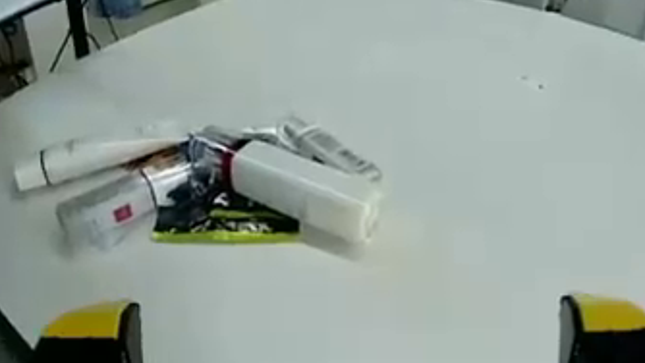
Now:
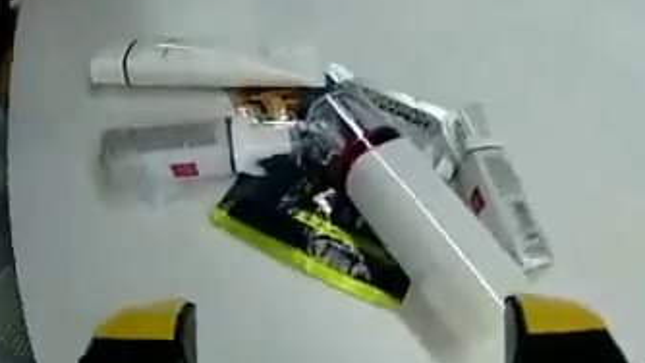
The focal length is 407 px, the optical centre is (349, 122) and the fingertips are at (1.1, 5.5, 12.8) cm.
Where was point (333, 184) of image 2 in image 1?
[222, 188]
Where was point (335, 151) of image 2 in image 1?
[215, 167]
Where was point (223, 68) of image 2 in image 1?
[115, 149]
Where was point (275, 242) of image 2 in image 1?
[202, 234]
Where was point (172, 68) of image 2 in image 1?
[78, 160]
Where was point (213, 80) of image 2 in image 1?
[109, 161]
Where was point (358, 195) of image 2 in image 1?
[242, 185]
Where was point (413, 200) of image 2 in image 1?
[277, 168]
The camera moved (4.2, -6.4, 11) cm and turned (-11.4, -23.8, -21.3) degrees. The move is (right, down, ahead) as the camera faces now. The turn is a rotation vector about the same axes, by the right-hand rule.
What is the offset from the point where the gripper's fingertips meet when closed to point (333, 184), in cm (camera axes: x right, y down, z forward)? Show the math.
Match in image 1: (222, 188)
Lens distortion: small
With the camera's turn undone = (222, 188) rotated by (11.4, 23.8, 21.3) degrees = (392, 89)
Disparity in y = 89 - 184 = -95 px
Pixels from centre = 89 - 122 = -33 px
Depth = (focal length · move down - pixels from centre · move ahead) / disparity = (407 · (-6.4) - (-33) · 11) / (-95) = (-2604.8 - (-363)) / (-95) = -2241.8 / (-95) = 23.6 cm
Right of the camera = (x - centre x) · depth / focal length = (333 - 349) · 23.6 / 407 = -0.9 cm
Down from the camera = (y - centre y) · depth / focal length = (184 - 122) · 23.6 / 407 = 3.6 cm
Offset = (right, down, depth) - fingertips = (-0.9, 3.6, 23.6) - (1.1, 5.5, 12.8) = (-2.0, -1.9, 10.8) cm
Between the fingers? no
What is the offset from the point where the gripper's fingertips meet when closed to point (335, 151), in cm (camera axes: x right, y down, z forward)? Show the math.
Match in image 1: (215, 167)
Lens distortion: small
With the camera's turn undone = (215, 167) rotated by (11.4, 23.8, 21.3) degrees = (393, 67)
Disparity in y = 67 - 151 = -84 px
Pixels from centre = 67 - 122 = -55 px
Depth = (focal length · move down - pixels from centre · move ahead) / disparity = (407 · (-6.4) - (-55) · 11) / (-84) = (-2604.8 - (-605)) / (-84) = -1999.8 / (-84) = 23.8 cm
Right of the camera = (x - centre x) · depth / focal length = (335 - 349) · 23.8 / 407 = -0.8 cm
Down from the camera = (y - centre y) · depth / focal length = (151 - 122) · 23.8 / 407 = 1.7 cm
Offset = (right, down, depth) - fingertips = (-0.8, 1.7, 23.8) - (1.1, 5.5, 12.8) = (-1.9, -3.8, 11.0) cm
Between the fingers? no
